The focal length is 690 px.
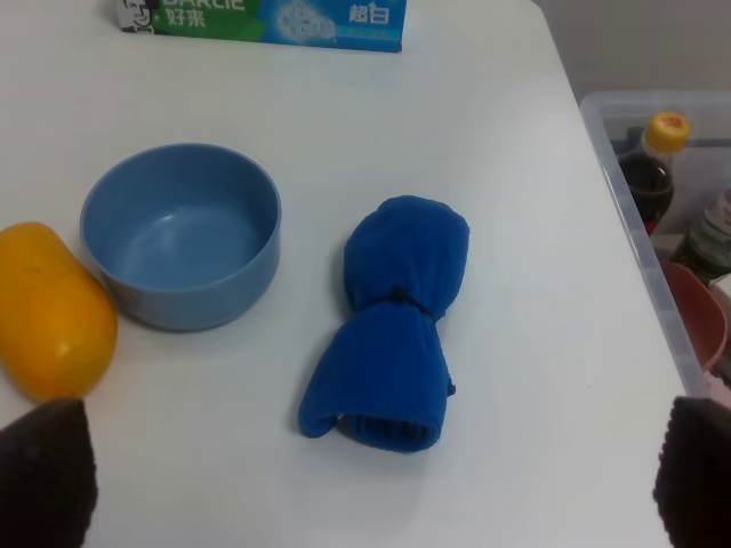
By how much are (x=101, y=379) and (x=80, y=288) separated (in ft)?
0.180

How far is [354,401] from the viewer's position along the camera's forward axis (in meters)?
0.350

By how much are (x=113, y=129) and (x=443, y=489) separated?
0.353 meters

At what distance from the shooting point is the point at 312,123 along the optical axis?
543mm

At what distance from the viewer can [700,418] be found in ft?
0.357

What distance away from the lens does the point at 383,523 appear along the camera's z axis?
0.364m

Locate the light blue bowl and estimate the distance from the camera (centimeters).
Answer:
(182,246), 45.7 centimeters

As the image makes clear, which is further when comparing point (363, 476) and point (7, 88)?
point (7, 88)

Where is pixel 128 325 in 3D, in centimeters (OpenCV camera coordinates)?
(-14.4, 3.1, 42.2)

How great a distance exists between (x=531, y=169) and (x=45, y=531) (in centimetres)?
47.5

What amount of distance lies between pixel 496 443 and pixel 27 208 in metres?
0.340

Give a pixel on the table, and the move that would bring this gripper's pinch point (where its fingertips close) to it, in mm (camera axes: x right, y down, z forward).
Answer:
(548, 378), offset (107, 33, 301)

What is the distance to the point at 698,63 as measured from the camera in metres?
0.791

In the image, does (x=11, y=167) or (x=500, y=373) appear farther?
(x=11, y=167)

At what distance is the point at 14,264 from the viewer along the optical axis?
384mm

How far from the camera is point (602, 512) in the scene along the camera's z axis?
375mm

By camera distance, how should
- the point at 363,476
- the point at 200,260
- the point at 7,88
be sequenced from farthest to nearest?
the point at 7,88 → the point at 200,260 → the point at 363,476

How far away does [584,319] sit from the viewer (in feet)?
1.475

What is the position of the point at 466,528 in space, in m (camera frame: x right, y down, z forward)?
(0.051, 0.132, 0.365)
